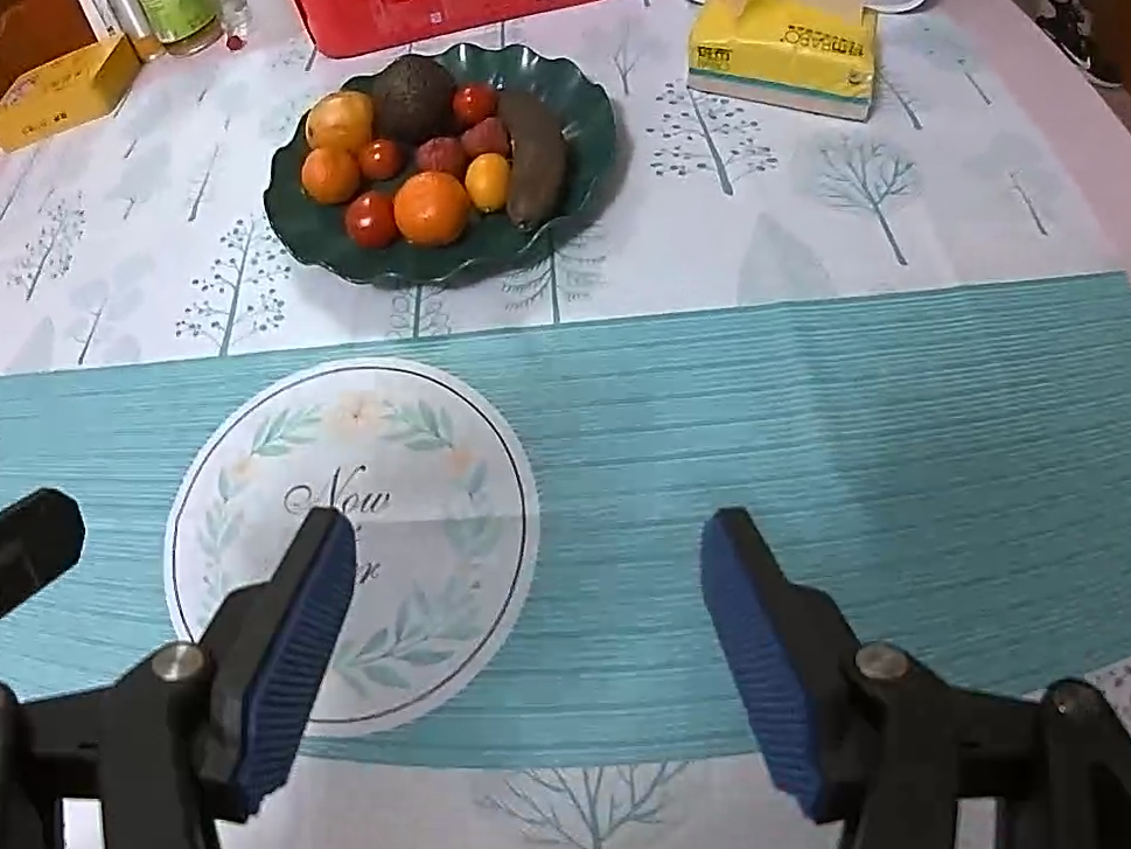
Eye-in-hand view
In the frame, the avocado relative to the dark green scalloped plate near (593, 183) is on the left.
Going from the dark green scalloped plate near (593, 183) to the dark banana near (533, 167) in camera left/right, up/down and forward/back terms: 0.035 m to the left, 0.010 m up and 0.001 m forward.
